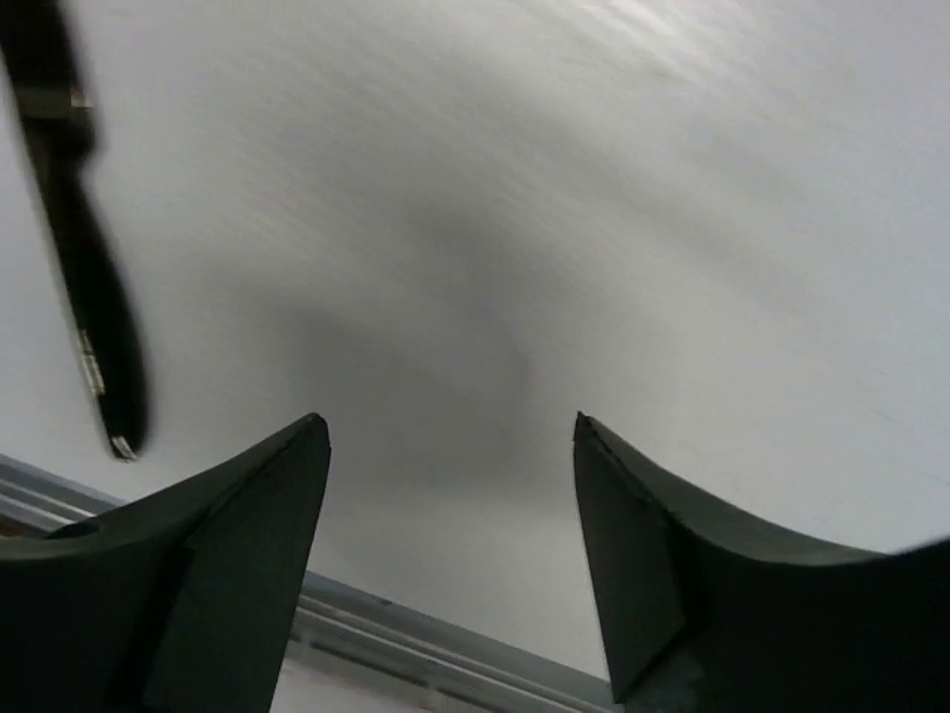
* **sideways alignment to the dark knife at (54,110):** Left by 10 cm.
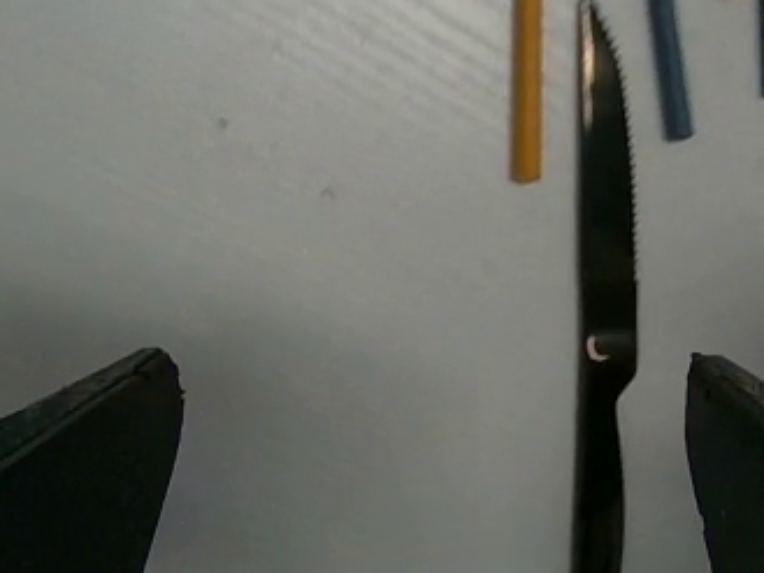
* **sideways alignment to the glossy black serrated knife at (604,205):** Right by 5 cm.
